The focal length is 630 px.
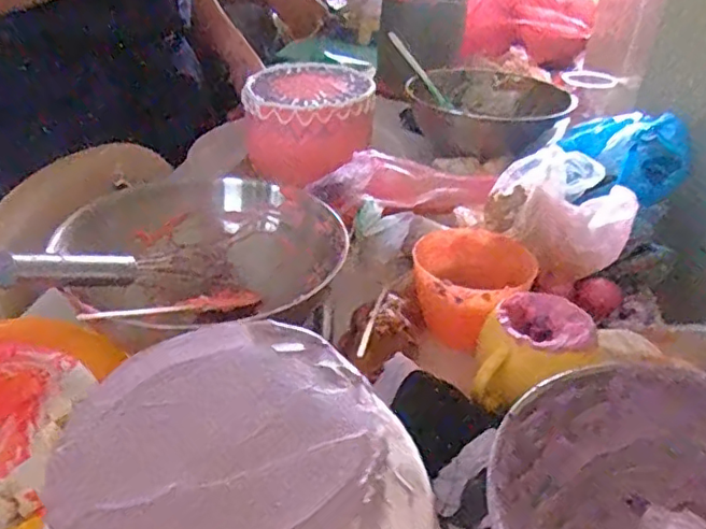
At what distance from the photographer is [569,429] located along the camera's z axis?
1.354 ft

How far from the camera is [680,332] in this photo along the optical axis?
0.559 meters

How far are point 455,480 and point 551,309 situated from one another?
0.167 meters

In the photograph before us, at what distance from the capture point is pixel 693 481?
0.417 metres

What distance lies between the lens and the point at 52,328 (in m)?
0.520

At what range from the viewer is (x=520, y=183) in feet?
2.131

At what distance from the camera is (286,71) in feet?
2.881

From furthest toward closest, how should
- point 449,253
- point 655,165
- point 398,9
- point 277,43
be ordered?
point 277,43
point 398,9
point 655,165
point 449,253

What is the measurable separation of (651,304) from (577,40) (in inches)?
42.28

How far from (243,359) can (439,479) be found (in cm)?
18.8

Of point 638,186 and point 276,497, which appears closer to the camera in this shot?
point 276,497

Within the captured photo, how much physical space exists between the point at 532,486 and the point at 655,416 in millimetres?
101

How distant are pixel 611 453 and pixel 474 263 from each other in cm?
23.6

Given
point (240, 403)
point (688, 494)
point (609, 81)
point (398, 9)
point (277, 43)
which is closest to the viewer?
point (240, 403)

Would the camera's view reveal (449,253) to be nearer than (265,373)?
No

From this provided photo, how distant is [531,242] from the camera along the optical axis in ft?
1.967

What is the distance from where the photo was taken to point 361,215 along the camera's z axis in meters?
0.615

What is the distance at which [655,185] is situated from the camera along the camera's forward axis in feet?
2.287

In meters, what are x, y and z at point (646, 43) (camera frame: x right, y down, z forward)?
(0.420, -0.317, 0.920)

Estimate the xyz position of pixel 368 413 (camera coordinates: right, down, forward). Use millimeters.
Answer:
(7, 69, 292)

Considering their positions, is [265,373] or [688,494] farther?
[688,494]

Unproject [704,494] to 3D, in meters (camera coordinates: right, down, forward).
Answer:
(0.225, 0.148, 0.413)

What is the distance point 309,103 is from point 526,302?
0.403 m
